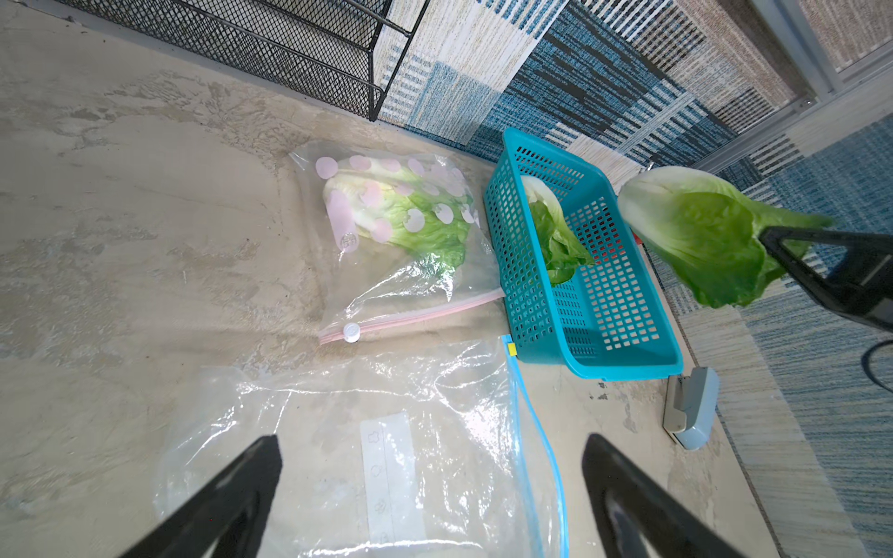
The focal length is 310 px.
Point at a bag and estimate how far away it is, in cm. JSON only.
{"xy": [401, 247], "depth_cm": 36.2}
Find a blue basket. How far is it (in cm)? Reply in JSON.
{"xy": [593, 324], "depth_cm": 54.3}
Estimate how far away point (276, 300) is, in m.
0.309
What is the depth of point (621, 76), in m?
0.515
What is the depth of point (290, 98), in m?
0.423
